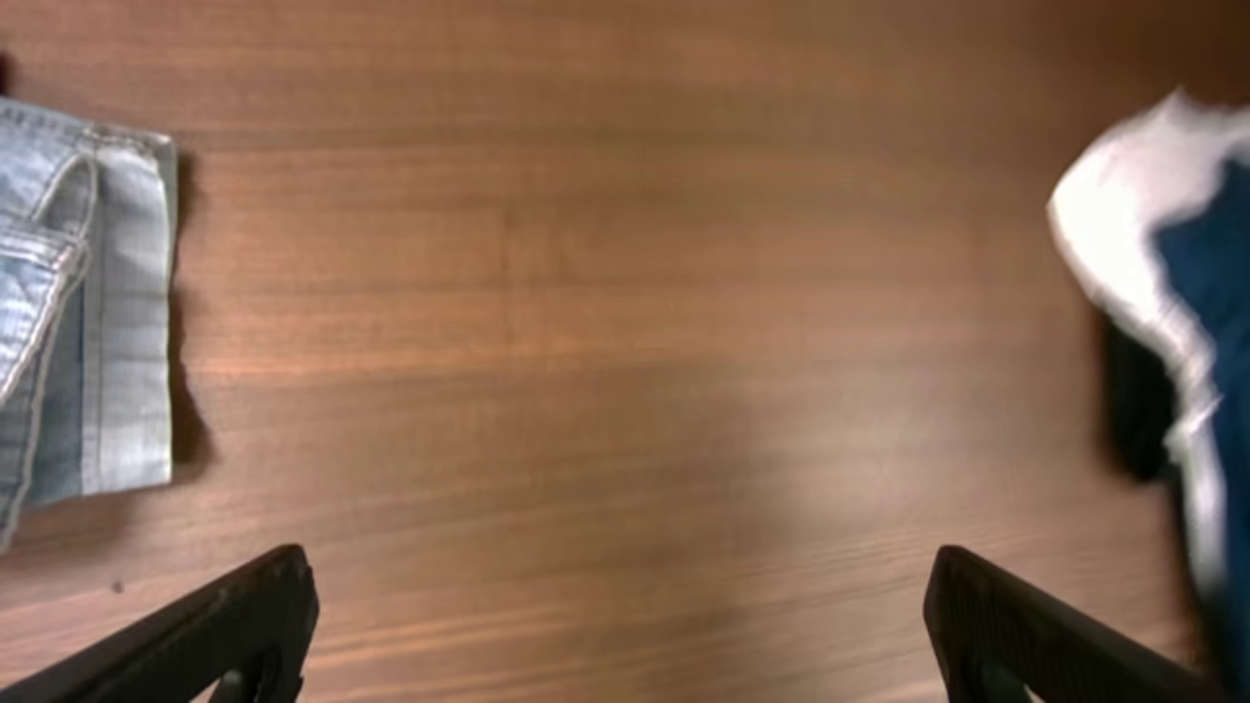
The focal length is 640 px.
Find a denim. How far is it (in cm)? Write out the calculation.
Position in the image: (88, 174)
Edge pixels: (87, 122), (87, 493)
Span in the image = 493 − 122 = 371 px
Real span ≈ 18.1 cm
Depth = focal length × real span ÷ span in the image = 640 × 18.1 ÷ 371 = 31.2 cm
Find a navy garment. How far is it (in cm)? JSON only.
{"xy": [1204, 243], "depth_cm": 54.2}
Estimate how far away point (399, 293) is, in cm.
36.5
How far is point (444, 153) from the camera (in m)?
0.390
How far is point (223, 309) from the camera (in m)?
0.337
